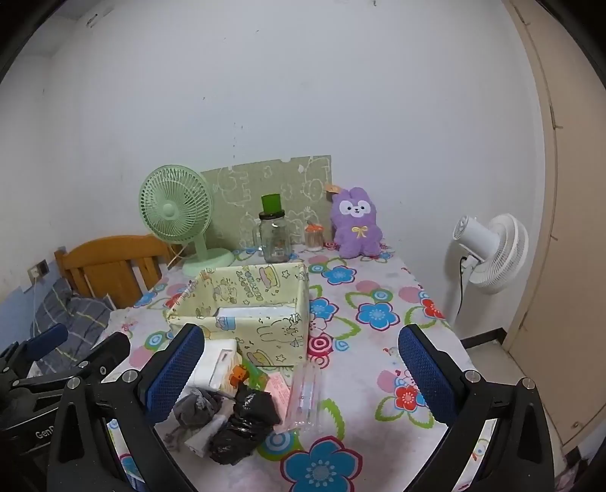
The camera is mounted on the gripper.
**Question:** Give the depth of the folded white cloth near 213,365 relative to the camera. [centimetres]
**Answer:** Roughly 25.5 cm.

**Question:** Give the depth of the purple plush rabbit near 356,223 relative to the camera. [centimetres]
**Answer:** Roughly 62.2 cm.

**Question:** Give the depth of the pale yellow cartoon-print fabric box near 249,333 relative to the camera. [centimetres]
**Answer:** Roughly 28.4 cm.

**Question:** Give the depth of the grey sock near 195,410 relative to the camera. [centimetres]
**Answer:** Roughly 20.6 cm.

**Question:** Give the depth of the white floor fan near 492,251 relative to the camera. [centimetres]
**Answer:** Roughly 56.2 cm.

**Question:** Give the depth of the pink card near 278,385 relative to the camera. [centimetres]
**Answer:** Roughly 27.6 cm.

